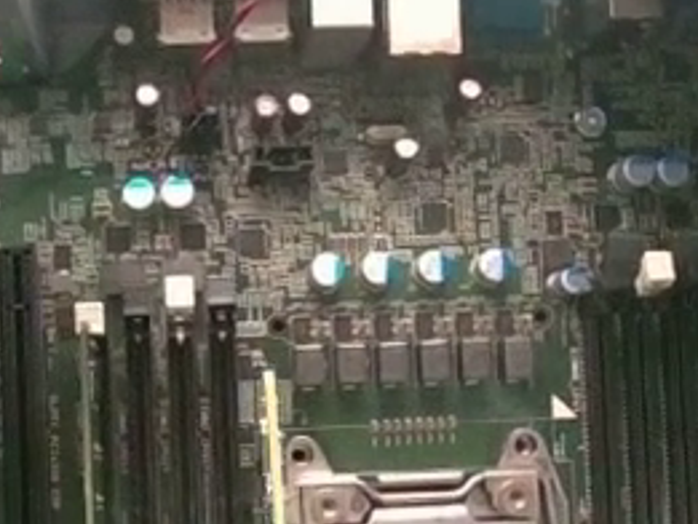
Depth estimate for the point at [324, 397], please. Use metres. around 0.263 meters
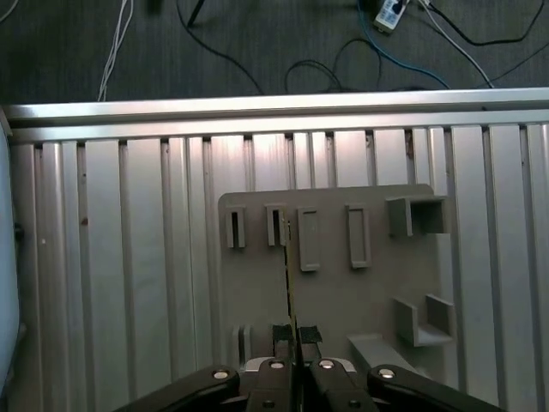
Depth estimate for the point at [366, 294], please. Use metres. around 0.321 meters
